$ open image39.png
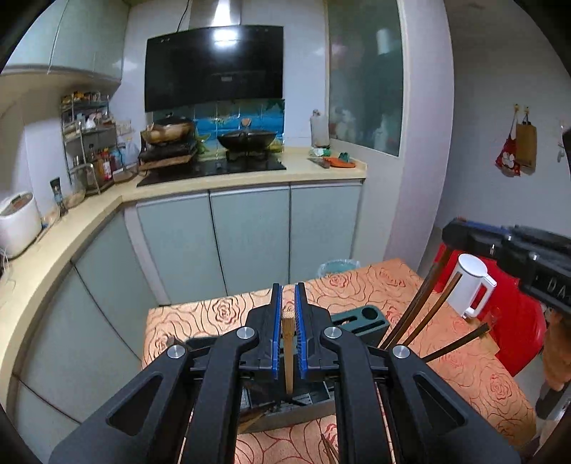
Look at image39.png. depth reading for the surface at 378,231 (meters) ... 0.985
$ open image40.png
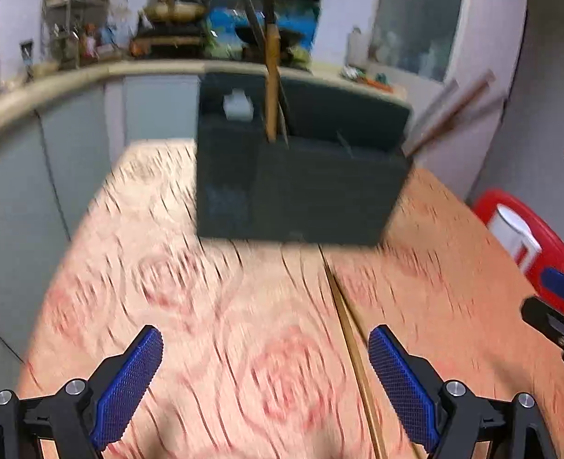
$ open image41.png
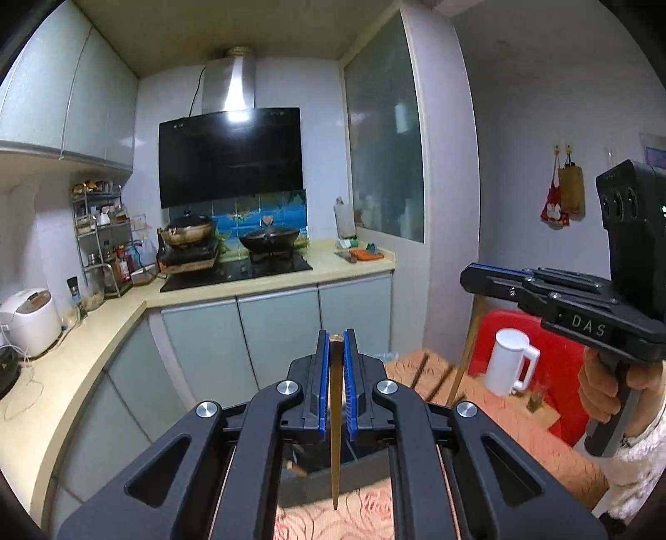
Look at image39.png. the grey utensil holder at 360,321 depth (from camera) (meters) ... 0.206
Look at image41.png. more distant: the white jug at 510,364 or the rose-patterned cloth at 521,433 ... white jug
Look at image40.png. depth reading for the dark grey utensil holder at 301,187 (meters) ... 0.256
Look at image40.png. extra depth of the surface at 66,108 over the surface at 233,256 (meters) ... 0.344
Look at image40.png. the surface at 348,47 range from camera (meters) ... 1.329
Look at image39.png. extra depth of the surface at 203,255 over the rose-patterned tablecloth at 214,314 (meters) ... 0.639
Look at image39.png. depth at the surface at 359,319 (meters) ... 0.209
